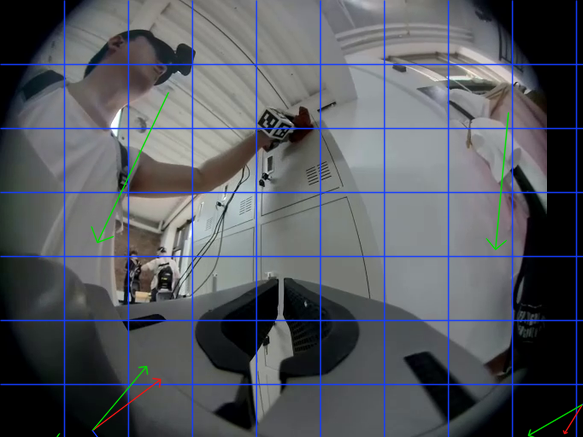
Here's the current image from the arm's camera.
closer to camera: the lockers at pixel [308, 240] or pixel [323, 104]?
the lockers at pixel [308, 240]
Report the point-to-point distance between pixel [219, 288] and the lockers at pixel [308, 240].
37.6 cm
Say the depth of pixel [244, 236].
42.4 cm
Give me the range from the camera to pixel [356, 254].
21.8 cm
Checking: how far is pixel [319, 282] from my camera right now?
24.1 cm
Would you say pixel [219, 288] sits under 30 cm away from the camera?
no
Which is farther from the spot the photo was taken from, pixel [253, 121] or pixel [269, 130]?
pixel [253, 121]
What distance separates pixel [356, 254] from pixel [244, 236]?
33.0 cm
